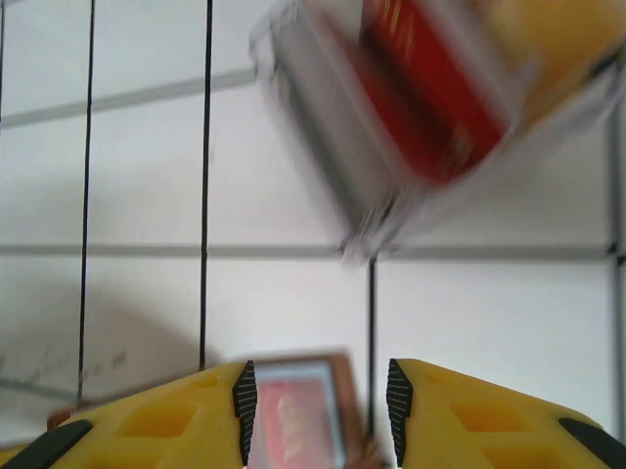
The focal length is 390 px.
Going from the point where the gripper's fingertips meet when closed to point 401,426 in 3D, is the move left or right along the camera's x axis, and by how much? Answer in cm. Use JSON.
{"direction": "right", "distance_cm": 1.8}

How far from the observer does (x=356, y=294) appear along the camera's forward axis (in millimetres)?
192

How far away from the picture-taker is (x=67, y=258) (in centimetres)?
26.9

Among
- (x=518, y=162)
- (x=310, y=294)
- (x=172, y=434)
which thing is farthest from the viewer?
(x=310, y=294)

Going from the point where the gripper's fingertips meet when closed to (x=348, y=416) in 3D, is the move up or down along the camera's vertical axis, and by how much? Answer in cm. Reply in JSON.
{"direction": "down", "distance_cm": 5.3}

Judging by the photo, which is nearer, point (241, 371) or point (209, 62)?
point (241, 371)

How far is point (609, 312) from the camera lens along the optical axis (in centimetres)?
15.4

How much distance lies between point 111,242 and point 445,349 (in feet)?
0.70

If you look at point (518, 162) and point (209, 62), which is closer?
point (518, 162)

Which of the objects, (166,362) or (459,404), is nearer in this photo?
(459,404)

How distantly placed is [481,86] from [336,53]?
5.5 centimetres

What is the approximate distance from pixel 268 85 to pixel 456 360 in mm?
172

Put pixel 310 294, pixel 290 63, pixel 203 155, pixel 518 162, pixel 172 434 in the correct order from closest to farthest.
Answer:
1. pixel 172 434
2. pixel 290 63
3. pixel 518 162
4. pixel 310 294
5. pixel 203 155

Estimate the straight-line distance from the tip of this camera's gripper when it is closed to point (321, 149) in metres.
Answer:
0.09

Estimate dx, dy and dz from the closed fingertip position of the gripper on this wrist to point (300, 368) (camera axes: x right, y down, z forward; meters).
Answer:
(-0.008, 0.034, 0.109)

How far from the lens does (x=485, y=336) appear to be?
0.17 metres

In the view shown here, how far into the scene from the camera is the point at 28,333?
0.28 meters

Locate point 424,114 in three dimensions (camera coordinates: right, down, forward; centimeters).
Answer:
(4.0, -4.4, 13.8)

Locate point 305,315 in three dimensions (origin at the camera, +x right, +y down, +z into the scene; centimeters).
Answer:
(-0.4, 4.0, 20.2)

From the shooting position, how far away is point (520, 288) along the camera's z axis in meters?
0.17

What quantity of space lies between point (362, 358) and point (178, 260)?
0.403 feet

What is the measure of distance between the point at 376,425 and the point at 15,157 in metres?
0.32

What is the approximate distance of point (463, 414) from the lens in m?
0.07

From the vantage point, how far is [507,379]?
166mm

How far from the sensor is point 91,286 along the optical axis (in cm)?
26.0

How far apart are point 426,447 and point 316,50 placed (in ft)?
0.43

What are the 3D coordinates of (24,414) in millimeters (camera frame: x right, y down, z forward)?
(-210, 128, 279)
